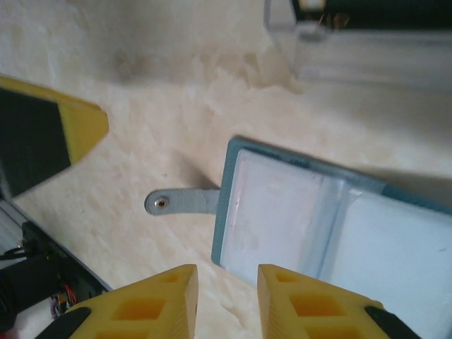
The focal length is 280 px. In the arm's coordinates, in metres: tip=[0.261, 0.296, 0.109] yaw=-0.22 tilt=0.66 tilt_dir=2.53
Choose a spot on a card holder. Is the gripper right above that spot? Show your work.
Card holder: pixel (318, 219)
Where the gripper would land: (312, 206)
Offset right in the picture ≈ 0.003 m
Offset up in the picture ≈ -0.008 m
Picture right, in the arm's axes = (cos(yaw), sin(yaw)) = (cos(-0.22), sin(-0.22)) = (0.976, -0.218)
Picture up, in the arm's axes = (-sin(yaw), cos(yaw)) = (0.218, 0.976)
Move = offset right * picture right + offset up * picture up = 0.003 * (0.976, -0.218) + (-0.008) * (0.218, 0.976) = (0.001, -0.008) m
Target = tip + move = (0.261, 0.296) + (0.001, -0.008) = (0.262, 0.288) m
Distance to move = sqrt(0.001^2 + (-0.008)^2) = 0.008 m
Lined up (within 0.02 m)? 0.008 < 0.02, so yes
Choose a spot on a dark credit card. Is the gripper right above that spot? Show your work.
Dark credit card: pixel (374, 11)
Where the gripper would land: (312, 206)
Offset right in the picture ≈ 0.022 m
Offset up in the picture ≈ 0.101 m
Picture right, in the arm's axes = (cos(yaw), sin(yaw)) = (cos(-0.22), sin(-0.22)) = (0.976, -0.218)
Picture up, in the arm's axes = (-sin(yaw), cos(yaw)) = (0.218, 0.976)
Move = offset right * picture right + offset up * picture up = 0.022 * (0.976, -0.218) + 0.101 * (0.218, 0.976) = (0.043, 0.094) m
Target = tip + move = (0.261, 0.296) + (0.043, 0.094) = (0.304, 0.390) m
Distance to move = sqrt(0.043^2 + 0.094^2) = 0.103 m
Lined up (within 0.02 m)? 0.103 >= 0.02, so no
